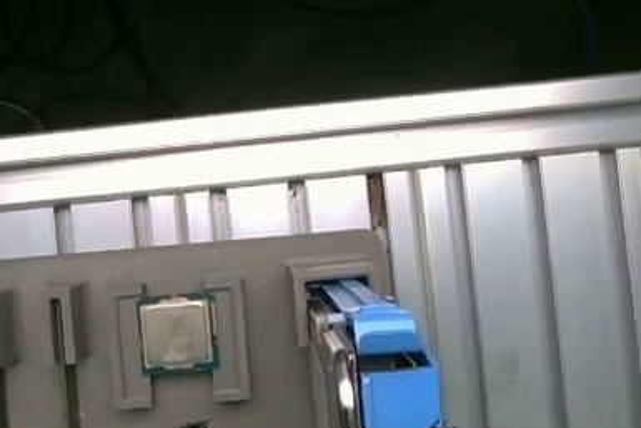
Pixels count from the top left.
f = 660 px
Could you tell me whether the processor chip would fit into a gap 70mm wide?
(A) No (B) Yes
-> (B)
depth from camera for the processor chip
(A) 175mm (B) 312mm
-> (B)
